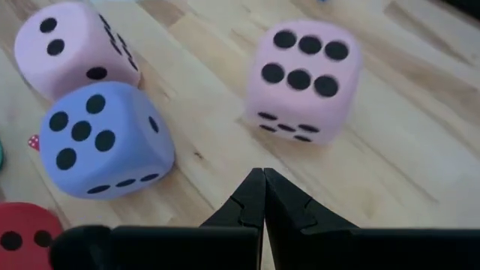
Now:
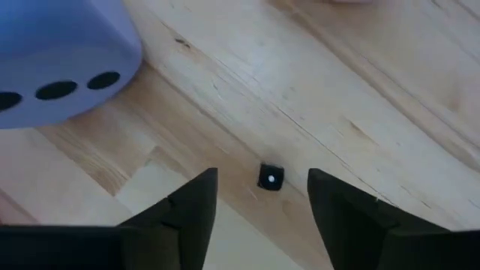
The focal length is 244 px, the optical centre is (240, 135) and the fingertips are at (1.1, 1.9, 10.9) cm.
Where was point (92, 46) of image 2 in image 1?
[148, 165]
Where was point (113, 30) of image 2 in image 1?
[159, 156]
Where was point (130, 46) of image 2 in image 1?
[167, 161]
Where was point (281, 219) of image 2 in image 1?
out of view
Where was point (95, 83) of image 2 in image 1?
[144, 178]
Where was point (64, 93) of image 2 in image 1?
[128, 183]
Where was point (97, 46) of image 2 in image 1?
[150, 164]
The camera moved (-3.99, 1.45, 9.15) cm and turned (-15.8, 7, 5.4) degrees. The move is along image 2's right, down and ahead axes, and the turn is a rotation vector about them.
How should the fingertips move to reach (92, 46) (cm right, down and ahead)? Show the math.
In image 1: (148, 165)
Lens distortion: small
Corrected for the turn = (148, 165) rotated by (15.8, -7, -5.4) degrees = (112, 108)
Shift in y = 108 − 46 = 62 px
Pixels from centre = 108 − 135 = -27 px
Depth = (focal length × move down − pixels from centre × move ahead) / shift = (244 × 1.45 − (-27) × 9.15) / 62 = (353.8 − (-247.05)) / 62 = 600.85 / 62 = 9.7 cm
Right of the camera = (x − centre x) × depth / focal length = (92 − 240) × 9.7 / 244 = -5.9 cm
Down from the camera = (y − centre y) × depth / focal length = (46 − 135) × 9.7 / 244 = -3.5 cm
Offset = (right, down, depth) − fingertips = (-5.9, -3.5, 9.7) − (1.1, 1.9, 10.9) = (-7.0, -5.4, -1.2) cm
Between the fingers? no
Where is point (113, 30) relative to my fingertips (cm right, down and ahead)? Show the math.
In image 1: (159, 156)
Lens distortion: small
Corrected for the turn = (159, 156) rotated by (15.8, -7, -5.4) degrees = (122, 97)
Shift in y = 97 − 30 = 67 px
Pixels from centre = 97 − 135 = -38 px
Depth = (focal length × move down − pixels from centre × move ahead) / shift = (244 × 1.45 − (-38) × 9.15) / 67 = (353.8 − (-347.7)) / 67 = 701.5 / 67 = 10.5 cm
Right of the camera = (x − centre x) × depth / focal length = (113 − 240) × 10.5 / 244 = -5.5 cm
Down from the camera = (y − centre y) × depth / focal length = (30 − 135) × 10.5 / 244 = -4.5 cm
Offset = (right, down, depth) − fingertips = (-5.5, -4.5, 10.5) − (1.1, 1.9, 10.9) = (-6.6, -6.4, -0.4) cm
Between the fingers? no
